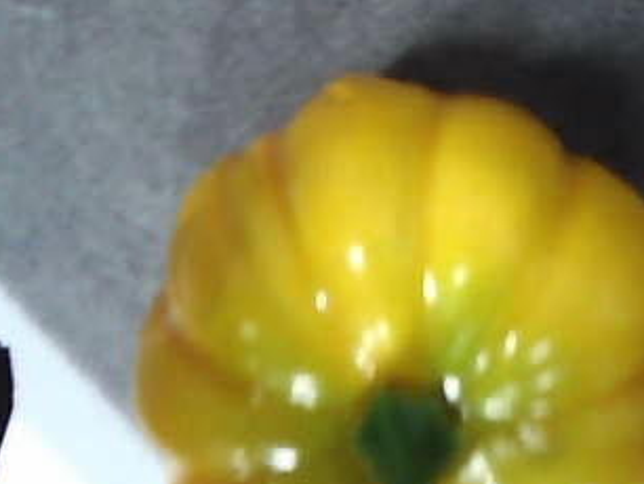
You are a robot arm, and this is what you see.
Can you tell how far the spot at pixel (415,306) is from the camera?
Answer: approx. 113 mm
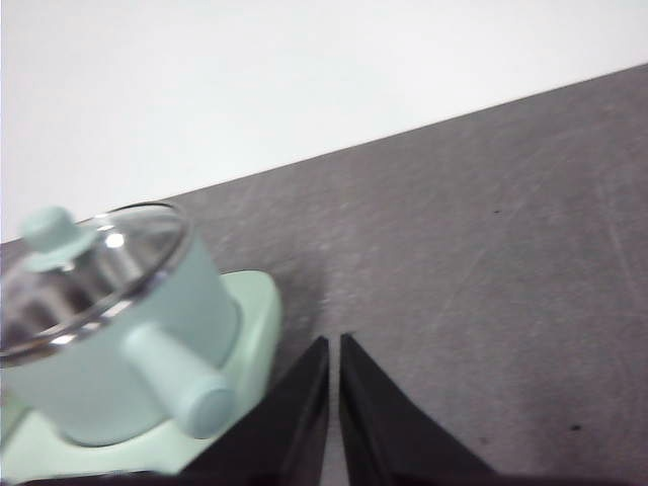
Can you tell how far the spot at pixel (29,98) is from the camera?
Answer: approx. 751 mm
